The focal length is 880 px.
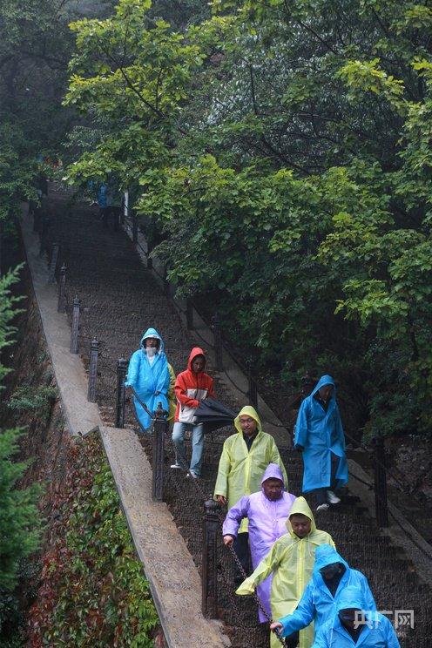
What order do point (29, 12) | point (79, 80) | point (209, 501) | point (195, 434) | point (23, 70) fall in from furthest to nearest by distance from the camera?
point (23, 70), point (29, 12), point (79, 80), point (195, 434), point (209, 501)

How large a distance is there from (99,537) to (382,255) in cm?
414

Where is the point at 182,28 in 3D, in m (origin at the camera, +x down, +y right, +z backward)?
(-7.49, -0.85, -22.36)

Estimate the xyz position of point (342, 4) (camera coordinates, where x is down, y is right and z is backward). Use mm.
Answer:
(-4393, 1744, -12141)

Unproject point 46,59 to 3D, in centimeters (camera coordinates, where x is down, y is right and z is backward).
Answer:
(-626, -401, -2089)

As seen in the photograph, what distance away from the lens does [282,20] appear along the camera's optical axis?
12.1 meters

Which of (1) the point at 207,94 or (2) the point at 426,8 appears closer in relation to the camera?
(2) the point at 426,8

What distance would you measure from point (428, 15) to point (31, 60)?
47.4 ft

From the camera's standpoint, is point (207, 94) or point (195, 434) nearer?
point (195, 434)

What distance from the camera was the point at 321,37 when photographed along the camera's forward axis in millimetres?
13383

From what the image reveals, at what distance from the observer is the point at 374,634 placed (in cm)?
518

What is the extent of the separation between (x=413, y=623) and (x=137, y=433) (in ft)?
14.1

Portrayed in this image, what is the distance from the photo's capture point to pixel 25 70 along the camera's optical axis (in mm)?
24219

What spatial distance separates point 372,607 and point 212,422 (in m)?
4.58

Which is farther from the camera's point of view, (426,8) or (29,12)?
(29,12)

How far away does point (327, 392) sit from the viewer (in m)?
9.66

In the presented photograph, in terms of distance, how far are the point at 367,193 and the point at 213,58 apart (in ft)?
38.4

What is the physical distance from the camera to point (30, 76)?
74.2 feet

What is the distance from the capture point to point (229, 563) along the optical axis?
8078 mm

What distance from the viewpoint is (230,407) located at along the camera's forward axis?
13.9 m

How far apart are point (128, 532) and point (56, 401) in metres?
4.99

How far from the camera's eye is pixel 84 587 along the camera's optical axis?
837 centimetres

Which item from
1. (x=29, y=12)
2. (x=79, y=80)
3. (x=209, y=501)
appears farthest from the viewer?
(x=29, y=12)
